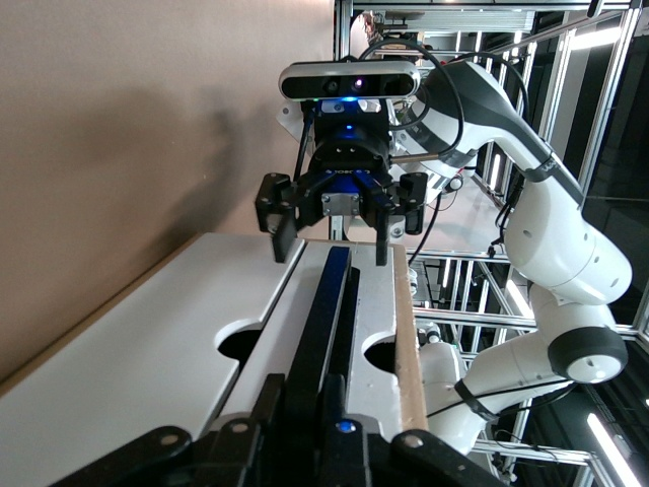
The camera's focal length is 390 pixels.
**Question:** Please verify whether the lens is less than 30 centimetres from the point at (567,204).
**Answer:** No

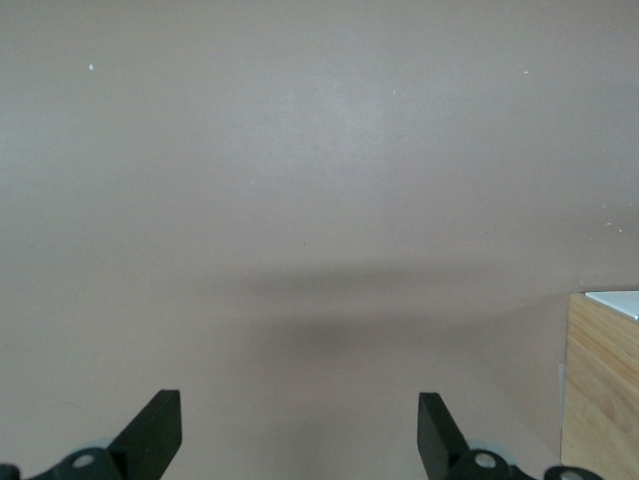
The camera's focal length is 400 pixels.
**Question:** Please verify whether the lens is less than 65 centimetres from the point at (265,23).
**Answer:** Yes

